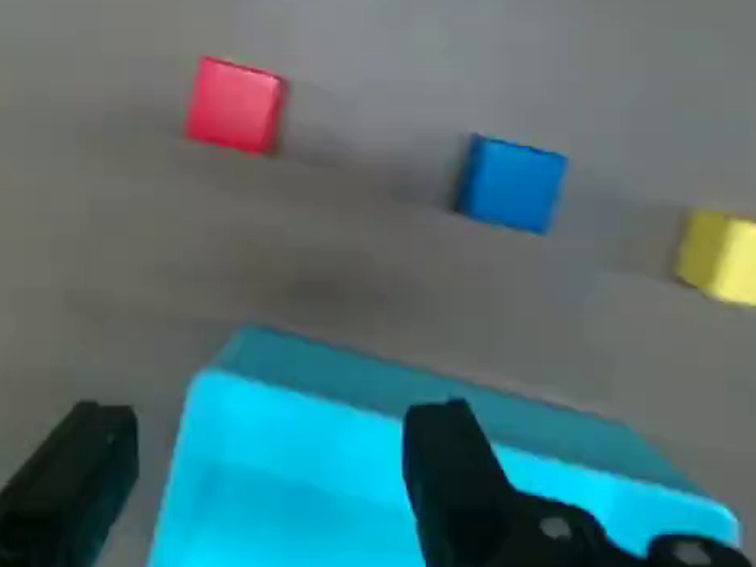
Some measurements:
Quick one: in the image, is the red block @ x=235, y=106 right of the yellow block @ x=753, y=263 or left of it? Left
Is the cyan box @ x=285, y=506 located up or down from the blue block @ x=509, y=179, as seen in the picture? Down
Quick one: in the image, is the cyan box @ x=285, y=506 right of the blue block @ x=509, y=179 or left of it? Left
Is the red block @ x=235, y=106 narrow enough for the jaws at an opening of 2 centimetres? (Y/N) N
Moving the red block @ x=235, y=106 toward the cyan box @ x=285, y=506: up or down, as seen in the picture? Down
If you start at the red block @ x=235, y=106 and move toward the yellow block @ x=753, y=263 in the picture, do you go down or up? Down
